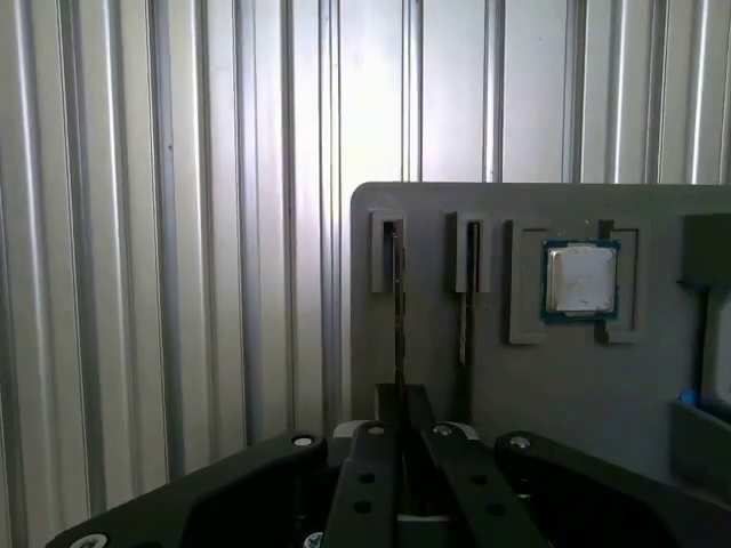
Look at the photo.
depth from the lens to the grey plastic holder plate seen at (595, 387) The grey plastic holder plate seen at (595, 387) sits about 21.9 centimeters away.
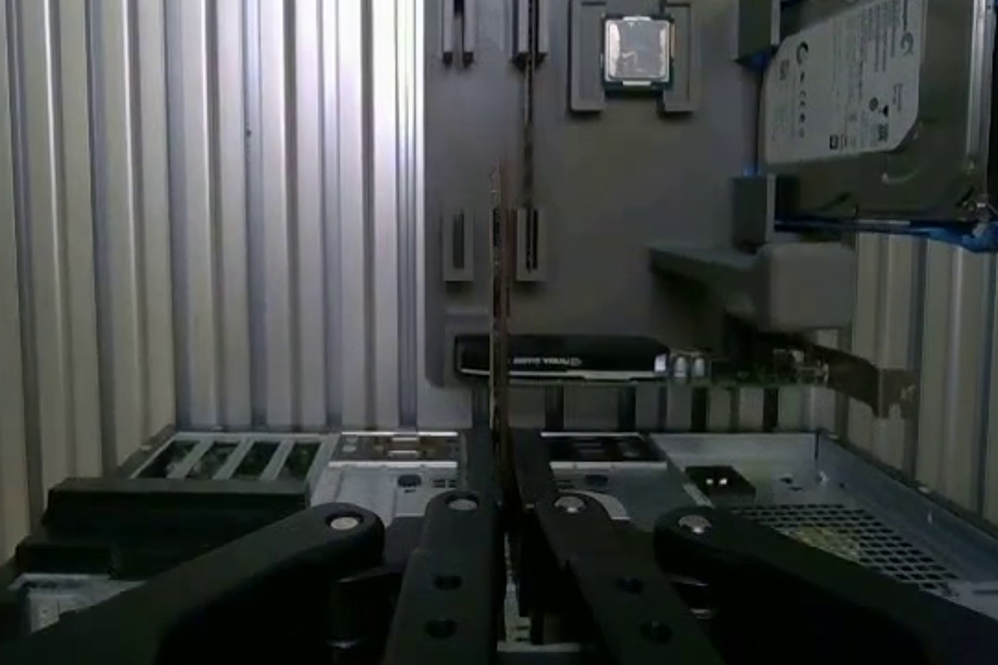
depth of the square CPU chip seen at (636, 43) The square CPU chip seen at (636, 43) sits about 35.7 centimeters away.
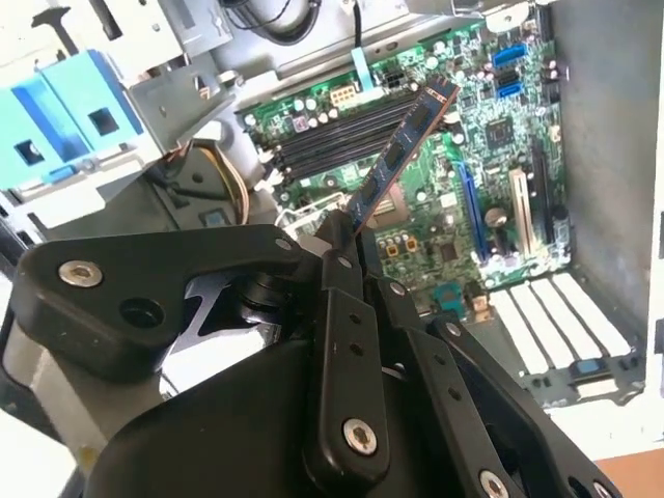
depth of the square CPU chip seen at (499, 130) The square CPU chip seen at (499, 130) sits about 33.5 centimeters away.
